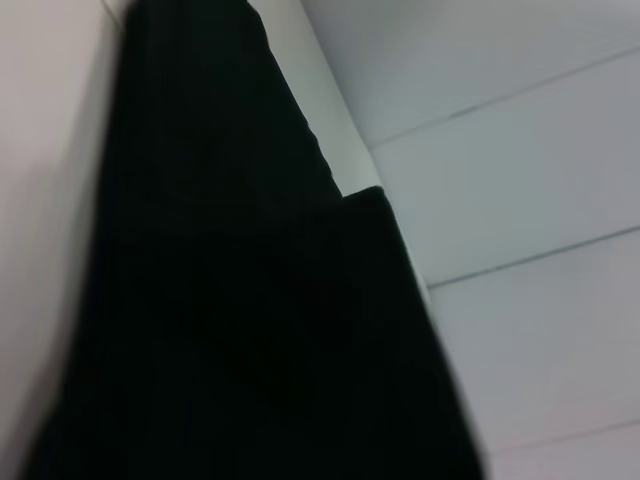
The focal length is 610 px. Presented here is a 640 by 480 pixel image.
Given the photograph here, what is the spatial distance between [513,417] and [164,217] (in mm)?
913

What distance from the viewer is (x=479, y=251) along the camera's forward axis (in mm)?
1218

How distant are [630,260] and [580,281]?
96mm

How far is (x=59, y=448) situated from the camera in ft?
0.616

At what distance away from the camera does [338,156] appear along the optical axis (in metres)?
0.779

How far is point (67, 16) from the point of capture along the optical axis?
10.91 inches

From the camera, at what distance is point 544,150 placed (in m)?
1.059

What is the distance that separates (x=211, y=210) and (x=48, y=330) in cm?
14.0

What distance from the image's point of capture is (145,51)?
12.79 inches

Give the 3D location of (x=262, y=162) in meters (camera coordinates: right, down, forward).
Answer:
(-0.037, -0.059, 0.441)

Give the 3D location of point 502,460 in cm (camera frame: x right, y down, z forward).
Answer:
(30.8, 35.3, 100.1)

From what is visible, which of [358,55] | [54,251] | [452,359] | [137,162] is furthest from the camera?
[452,359]

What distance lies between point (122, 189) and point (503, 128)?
34.71 inches

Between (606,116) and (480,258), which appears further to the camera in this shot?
(480,258)

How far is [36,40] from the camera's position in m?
0.249

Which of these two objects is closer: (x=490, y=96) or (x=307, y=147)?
(x=307, y=147)

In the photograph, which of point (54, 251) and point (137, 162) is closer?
point (54, 251)

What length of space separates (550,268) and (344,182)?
61.6 cm

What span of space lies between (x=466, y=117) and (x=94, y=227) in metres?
0.864

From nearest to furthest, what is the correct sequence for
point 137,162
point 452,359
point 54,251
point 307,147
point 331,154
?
point 54,251 → point 137,162 → point 307,147 → point 331,154 → point 452,359

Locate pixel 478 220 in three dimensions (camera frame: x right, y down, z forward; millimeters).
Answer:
(315, -45, 1164)

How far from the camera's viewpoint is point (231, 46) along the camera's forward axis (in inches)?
18.15

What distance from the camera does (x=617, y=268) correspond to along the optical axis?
1141 mm
